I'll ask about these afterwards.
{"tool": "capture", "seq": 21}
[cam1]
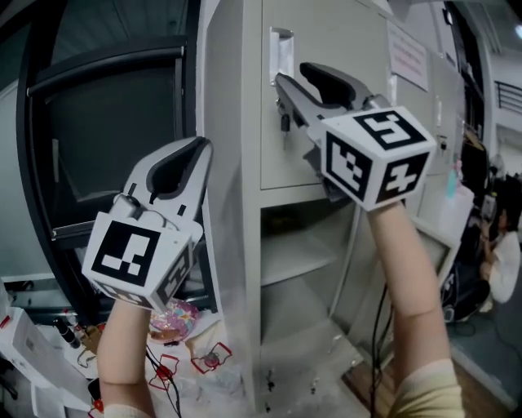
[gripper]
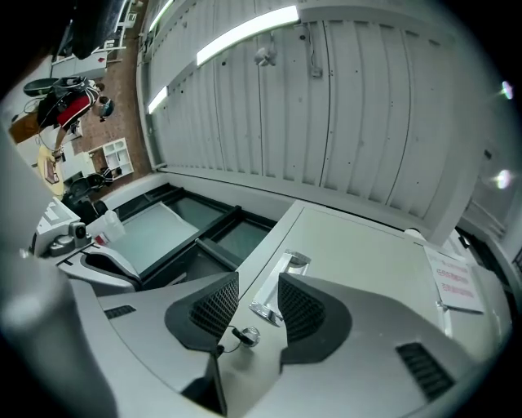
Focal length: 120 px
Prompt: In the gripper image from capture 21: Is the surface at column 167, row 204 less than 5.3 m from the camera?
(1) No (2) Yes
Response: (2) Yes

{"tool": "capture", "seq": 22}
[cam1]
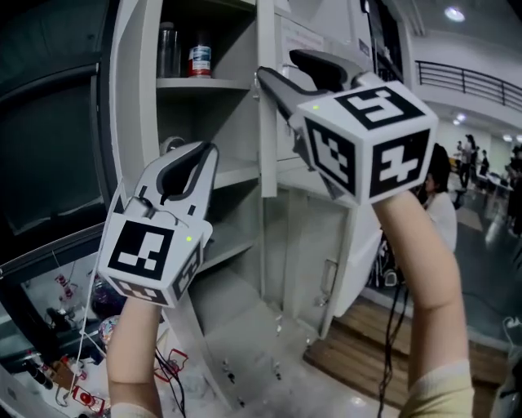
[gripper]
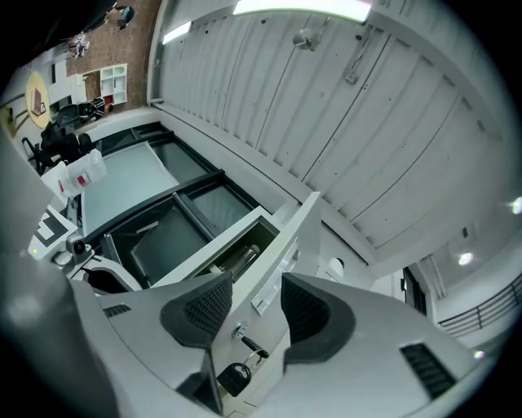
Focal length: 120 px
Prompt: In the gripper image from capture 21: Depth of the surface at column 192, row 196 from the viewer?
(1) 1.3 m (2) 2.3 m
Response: (2) 2.3 m

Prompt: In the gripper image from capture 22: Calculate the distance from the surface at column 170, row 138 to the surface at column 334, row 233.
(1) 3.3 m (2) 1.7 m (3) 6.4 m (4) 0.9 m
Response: (1) 3.3 m

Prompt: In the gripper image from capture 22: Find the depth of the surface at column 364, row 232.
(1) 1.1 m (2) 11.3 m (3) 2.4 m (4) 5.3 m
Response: (1) 1.1 m

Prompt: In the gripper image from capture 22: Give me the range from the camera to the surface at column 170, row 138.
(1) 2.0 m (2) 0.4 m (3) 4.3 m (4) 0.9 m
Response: (1) 2.0 m

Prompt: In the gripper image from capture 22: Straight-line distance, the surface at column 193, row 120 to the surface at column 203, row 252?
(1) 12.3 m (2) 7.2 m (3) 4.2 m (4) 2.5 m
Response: (4) 2.5 m

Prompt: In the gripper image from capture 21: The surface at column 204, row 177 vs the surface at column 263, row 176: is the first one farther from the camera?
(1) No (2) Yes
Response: (2) Yes

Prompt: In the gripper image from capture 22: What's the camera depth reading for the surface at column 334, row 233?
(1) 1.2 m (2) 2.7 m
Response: (1) 1.2 m

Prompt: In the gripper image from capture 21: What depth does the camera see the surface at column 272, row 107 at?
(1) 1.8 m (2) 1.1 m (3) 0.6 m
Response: (2) 1.1 m

